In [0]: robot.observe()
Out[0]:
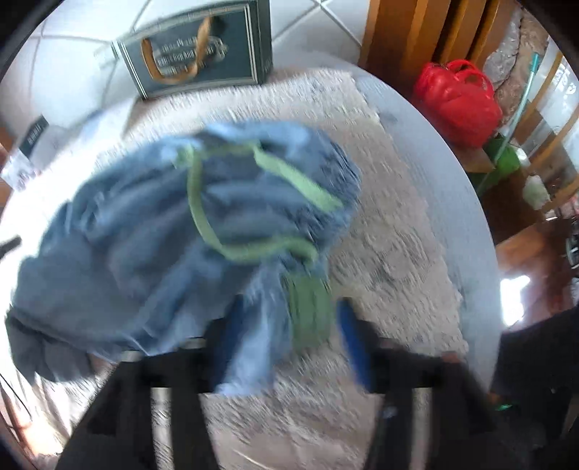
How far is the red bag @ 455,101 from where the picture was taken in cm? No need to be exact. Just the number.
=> 40
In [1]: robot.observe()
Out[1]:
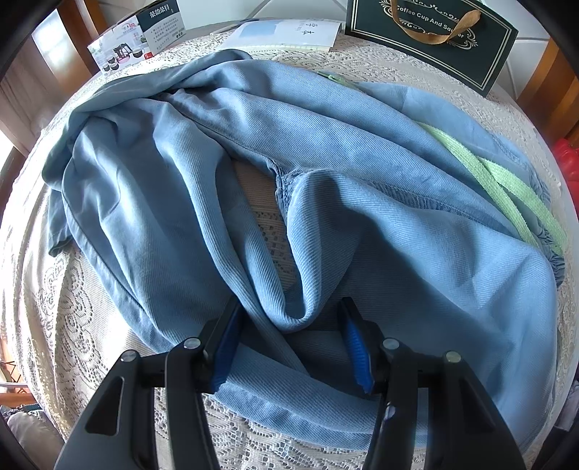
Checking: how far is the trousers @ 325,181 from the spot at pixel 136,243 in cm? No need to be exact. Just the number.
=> 12
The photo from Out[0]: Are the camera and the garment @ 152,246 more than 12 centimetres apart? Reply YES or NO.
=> YES
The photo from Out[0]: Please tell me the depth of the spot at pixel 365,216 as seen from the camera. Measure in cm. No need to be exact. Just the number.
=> 24
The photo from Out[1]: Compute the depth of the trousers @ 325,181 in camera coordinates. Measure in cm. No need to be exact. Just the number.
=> 11
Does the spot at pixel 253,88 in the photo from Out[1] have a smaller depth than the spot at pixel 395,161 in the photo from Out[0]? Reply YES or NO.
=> YES
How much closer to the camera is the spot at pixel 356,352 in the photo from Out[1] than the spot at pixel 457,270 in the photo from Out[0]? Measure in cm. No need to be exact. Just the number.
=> 13
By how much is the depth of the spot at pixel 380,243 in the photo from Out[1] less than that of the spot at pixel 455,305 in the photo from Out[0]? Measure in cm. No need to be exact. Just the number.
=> 8
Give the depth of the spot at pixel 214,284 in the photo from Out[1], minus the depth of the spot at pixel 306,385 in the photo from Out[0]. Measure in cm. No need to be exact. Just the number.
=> -5
